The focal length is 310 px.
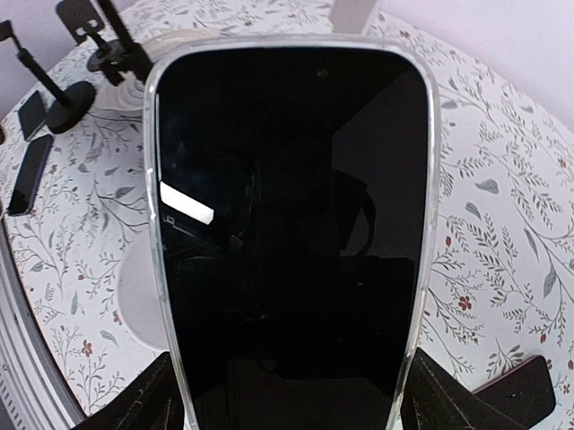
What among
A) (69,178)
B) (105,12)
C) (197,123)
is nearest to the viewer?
(197,123)

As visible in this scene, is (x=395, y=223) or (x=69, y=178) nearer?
(x=395, y=223)

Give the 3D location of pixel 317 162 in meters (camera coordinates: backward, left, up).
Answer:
(-0.071, -0.007, 0.012)

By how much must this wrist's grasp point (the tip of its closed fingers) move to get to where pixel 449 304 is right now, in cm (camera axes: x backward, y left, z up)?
(-15.9, -15.1, -3.3)

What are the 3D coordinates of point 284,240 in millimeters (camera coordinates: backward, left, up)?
(-74, 1, -7)

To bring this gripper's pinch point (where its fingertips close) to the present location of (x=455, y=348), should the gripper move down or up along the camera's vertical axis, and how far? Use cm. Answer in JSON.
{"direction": "down", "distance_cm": 7.2}

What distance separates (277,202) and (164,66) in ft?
0.15

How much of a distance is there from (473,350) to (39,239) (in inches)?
21.49

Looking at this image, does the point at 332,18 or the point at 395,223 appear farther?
the point at 332,18

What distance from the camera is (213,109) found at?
6.9 centimetres

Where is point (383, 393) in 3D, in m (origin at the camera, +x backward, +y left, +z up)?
(-0.083, -0.030, -0.058)

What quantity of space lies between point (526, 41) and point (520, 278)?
0.32 metres

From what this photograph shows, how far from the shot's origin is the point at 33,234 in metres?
0.34

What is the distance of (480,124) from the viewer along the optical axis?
32.1 cm

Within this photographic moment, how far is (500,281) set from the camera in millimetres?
251

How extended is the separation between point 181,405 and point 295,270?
61 millimetres

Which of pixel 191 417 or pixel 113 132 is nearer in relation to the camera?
pixel 191 417

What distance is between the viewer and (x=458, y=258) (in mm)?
266

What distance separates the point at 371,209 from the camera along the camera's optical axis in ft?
0.24

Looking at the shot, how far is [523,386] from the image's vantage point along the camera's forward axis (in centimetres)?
20.1

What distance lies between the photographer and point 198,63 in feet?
0.22

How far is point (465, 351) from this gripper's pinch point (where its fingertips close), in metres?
0.23

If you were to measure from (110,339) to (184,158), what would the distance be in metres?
0.30

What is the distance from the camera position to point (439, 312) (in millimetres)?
251

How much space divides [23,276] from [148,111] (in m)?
0.44

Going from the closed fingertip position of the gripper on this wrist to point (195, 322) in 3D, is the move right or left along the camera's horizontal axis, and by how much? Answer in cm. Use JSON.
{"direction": "left", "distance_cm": 2.7}

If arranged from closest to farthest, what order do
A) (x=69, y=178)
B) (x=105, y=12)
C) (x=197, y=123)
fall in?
(x=197, y=123) → (x=105, y=12) → (x=69, y=178)
